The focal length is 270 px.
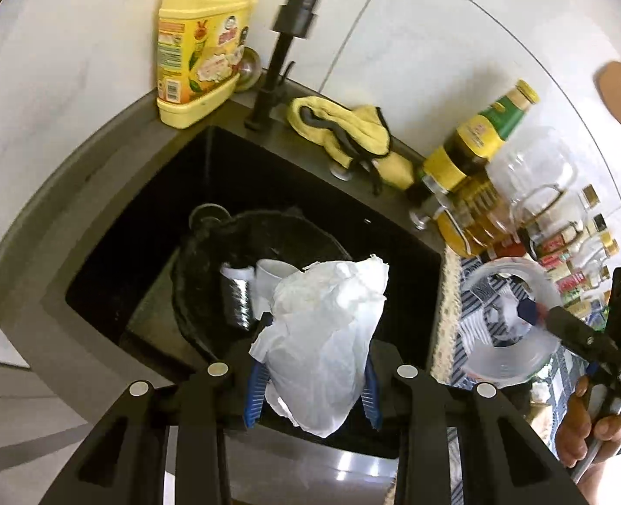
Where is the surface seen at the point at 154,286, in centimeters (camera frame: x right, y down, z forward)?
(-25.3, 5.4, 38.0)

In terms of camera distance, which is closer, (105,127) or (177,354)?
(105,127)

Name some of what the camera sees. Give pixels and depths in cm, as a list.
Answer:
- silvery wrapper (238, 302): 37.8 cm
- dark sink (149, 224): 30.7 cm
- black faucet (288, 42): 23.0 cm
- crumpled white paper wad (327, 337): 8.6 cm
- black-lined trash bin (192, 276): 30.2 cm
- white paper cup (270, 276): 39.8 cm

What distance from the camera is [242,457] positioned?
18.2 centimetres

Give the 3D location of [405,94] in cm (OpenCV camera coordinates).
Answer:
(14.4, -24.0, 33.9)

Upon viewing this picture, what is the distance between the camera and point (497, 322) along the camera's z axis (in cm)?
36.9

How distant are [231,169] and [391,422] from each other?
0.399 meters

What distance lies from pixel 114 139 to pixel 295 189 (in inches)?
10.36

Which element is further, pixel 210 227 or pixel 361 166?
pixel 361 166

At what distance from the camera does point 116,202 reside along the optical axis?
237 mm

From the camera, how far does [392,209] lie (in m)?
0.378

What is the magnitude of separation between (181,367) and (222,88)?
1.343 feet

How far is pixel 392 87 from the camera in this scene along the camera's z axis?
0.338m

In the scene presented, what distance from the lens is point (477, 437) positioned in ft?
0.155

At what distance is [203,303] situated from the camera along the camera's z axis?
0.358 meters

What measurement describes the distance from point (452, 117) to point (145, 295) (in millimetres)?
559

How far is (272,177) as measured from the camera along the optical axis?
37.6cm

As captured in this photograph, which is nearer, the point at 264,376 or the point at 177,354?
the point at 264,376
